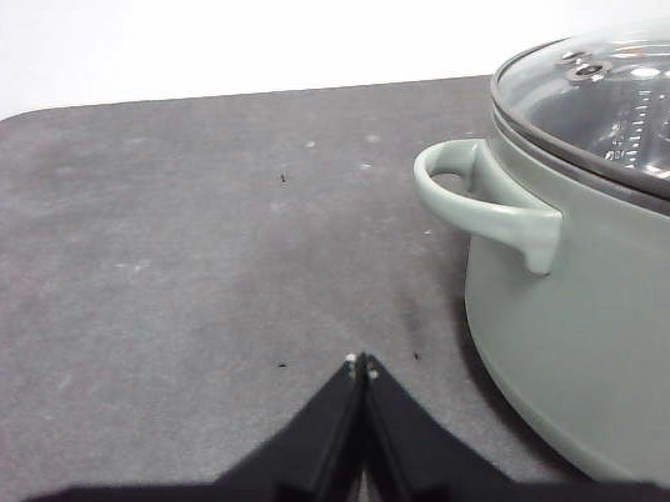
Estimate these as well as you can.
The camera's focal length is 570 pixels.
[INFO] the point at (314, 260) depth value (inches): 15.6
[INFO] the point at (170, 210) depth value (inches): 18.9
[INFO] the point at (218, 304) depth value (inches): 14.2
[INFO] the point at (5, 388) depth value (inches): 12.2
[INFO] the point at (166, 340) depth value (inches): 13.1
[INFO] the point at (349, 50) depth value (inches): 29.2
